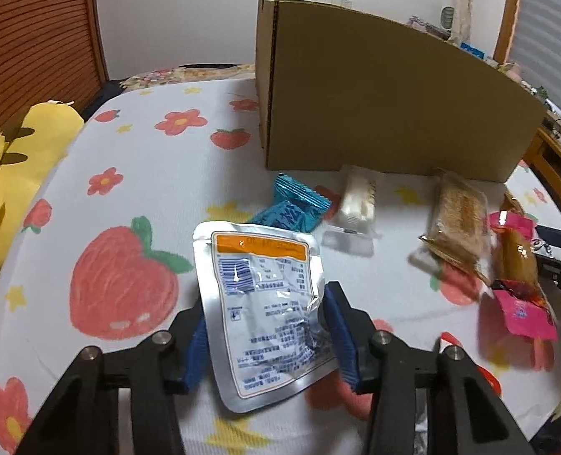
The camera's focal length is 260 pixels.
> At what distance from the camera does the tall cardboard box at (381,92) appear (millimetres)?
Depth: 140 mm.
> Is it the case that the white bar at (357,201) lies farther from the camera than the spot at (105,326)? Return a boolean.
True
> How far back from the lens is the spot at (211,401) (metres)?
The depth is 0.092 m.
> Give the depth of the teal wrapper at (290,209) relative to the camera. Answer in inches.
Roughly 5.8 in from the viewpoint.
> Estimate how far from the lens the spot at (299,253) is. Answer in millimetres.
Looks like 127 mm.
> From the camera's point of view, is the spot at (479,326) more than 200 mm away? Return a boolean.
False
